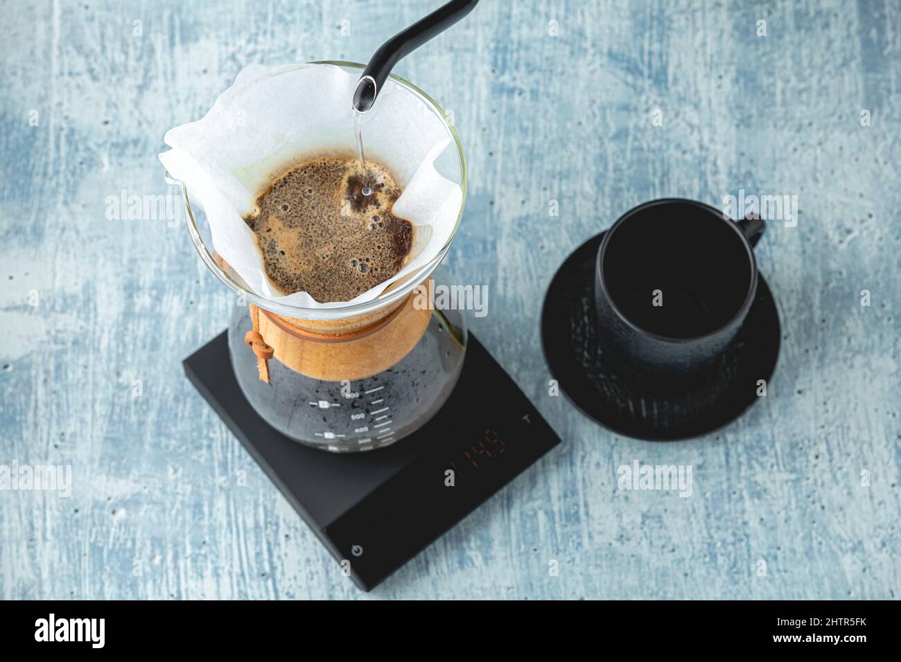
| estimated width of the black saucer at column 628, row 391 (millimetres) | 116 |
| camera-to-leather cord tie at column 258, row 346 distance (millimetres) | 712 |
| estimated width of the black ceramic cup at column 674, row 287 (millimetres) | 80 |
